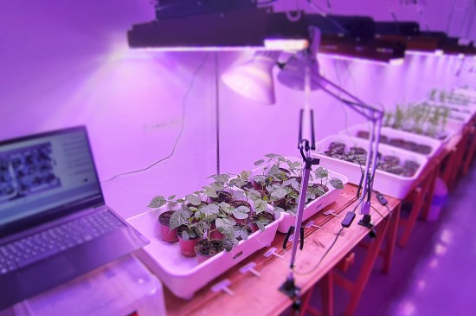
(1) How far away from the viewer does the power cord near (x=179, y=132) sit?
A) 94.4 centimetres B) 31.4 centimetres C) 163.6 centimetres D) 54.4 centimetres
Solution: C) 163.6 centimetres
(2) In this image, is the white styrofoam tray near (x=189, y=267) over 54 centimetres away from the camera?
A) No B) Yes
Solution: B) Yes
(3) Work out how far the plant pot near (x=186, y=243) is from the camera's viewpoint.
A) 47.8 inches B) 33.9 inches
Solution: A) 47.8 inches
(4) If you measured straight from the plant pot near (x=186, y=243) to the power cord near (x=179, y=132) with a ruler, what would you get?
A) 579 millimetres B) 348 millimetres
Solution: A) 579 millimetres
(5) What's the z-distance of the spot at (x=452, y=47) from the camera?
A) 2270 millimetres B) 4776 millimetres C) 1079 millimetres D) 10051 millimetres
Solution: A) 2270 millimetres
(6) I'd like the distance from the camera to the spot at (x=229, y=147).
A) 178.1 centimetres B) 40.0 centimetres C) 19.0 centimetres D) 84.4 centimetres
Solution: A) 178.1 centimetres
